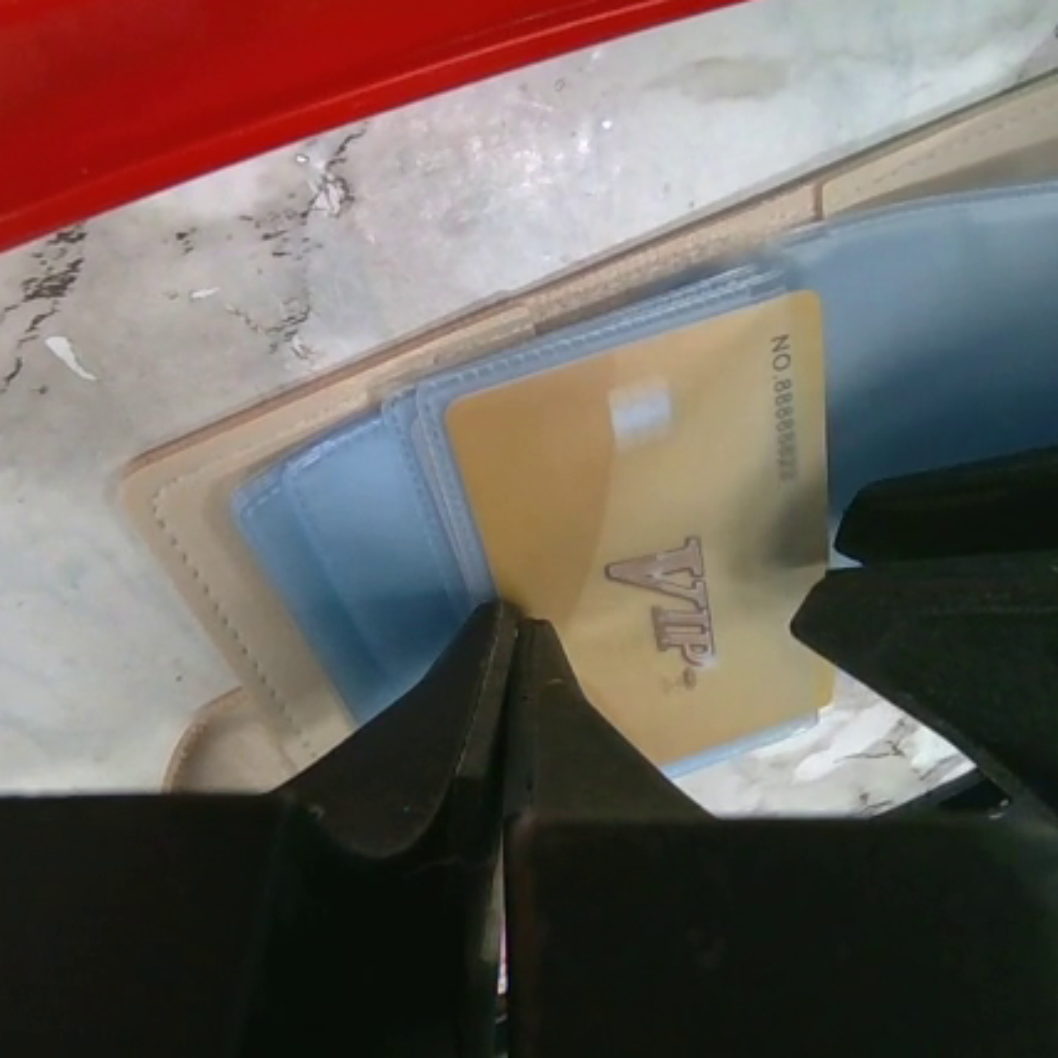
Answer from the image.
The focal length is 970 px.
(1) Looking at the picture, what's the actual width of the gold card at [645, 476]? Reply in plain English.
Solution: The gold card at [645, 476]: about 2.1 inches.
(2) What's the range from the camera to the gold card at [645, 476]? Reply in plain English.
Solution: 5.7 inches, roughly.
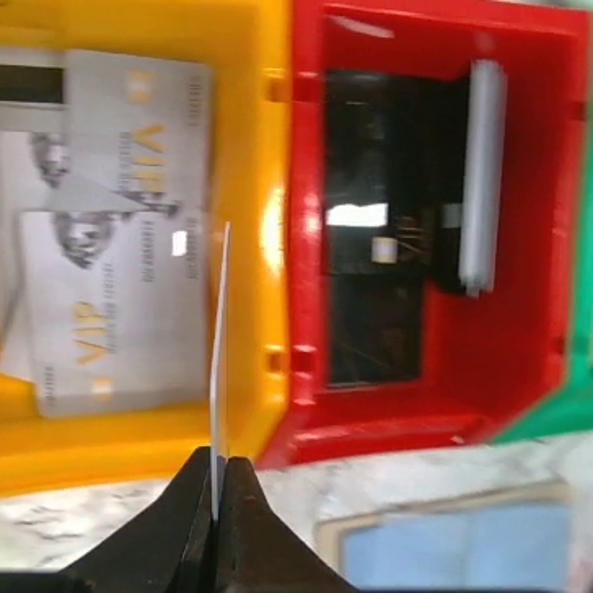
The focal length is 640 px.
(3) Looking at the picture, what's the actual width of the white credit card at [113, 277]? Reply in plain English.
Solution: The white credit card at [113, 277]: about 2.9 inches.
(4) What's the range from the camera to the white credit card at [113, 277]? Reply in plain English.
Solution: 10.2 inches, roughly.
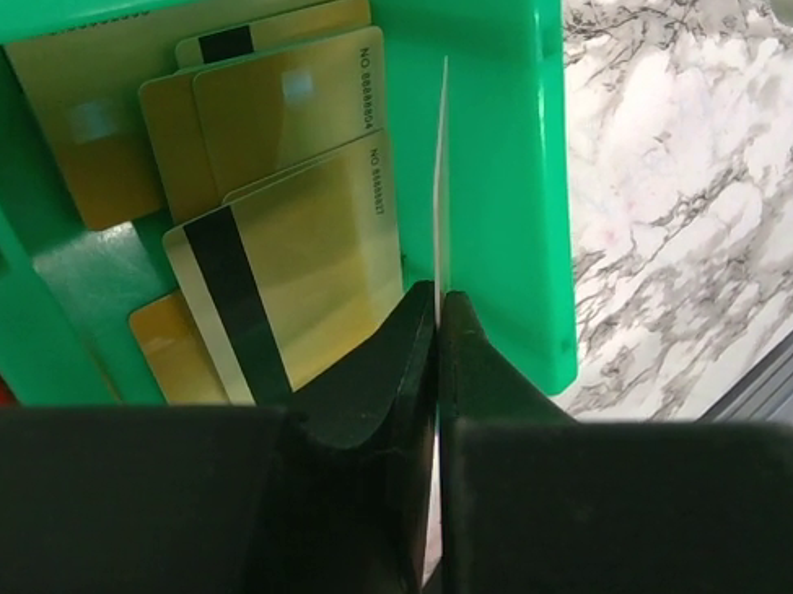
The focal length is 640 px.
(5) What's the range from the camera to the gold card at [280, 108]? Reply in plain English.
Solution: 6.5 inches, roughly.
